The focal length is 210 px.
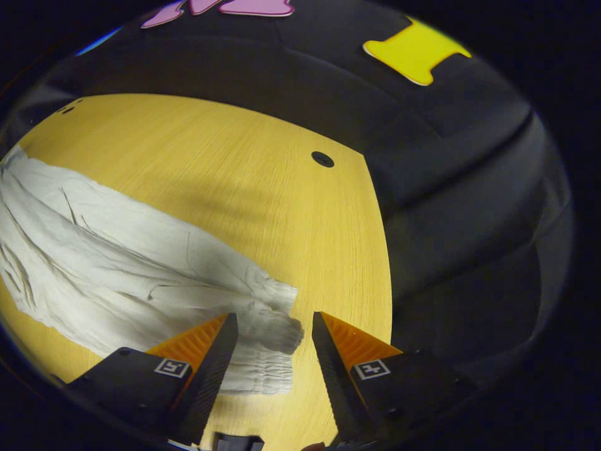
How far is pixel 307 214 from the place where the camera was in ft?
0.942

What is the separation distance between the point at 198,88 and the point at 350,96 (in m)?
0.373

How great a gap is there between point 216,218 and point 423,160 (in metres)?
0.611

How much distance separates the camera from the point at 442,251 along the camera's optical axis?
52.8cm

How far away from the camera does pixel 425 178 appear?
56.0cm

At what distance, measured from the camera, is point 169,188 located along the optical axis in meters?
0.211

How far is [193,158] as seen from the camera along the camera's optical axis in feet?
0.833

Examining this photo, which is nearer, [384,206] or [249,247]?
[249,247]

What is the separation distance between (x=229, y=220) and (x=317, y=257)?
0.399ft

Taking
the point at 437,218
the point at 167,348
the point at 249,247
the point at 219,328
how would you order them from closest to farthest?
the point at 167,348 → the point at 219,328 → the point at 249,247 → the point at 437,218

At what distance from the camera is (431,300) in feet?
1.634

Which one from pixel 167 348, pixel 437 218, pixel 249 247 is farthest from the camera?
pixel 437 218

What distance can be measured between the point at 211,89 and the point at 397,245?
79.2cm

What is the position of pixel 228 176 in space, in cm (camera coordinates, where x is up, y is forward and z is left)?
(7.9, 26.3, 9.9)

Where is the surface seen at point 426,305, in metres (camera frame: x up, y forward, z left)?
(-0.281, 0.501, -0.414)

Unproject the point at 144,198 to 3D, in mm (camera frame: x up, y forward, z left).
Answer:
(39, 188, 186)

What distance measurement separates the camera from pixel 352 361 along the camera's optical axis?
0.235 ft

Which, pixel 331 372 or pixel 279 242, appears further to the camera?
pixel 279 242

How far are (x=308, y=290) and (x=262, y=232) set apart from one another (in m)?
0.096

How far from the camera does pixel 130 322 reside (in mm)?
106

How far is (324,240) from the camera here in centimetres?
27.5

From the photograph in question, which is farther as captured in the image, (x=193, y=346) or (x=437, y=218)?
(x=437, y=218)

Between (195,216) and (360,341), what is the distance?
0.213 m
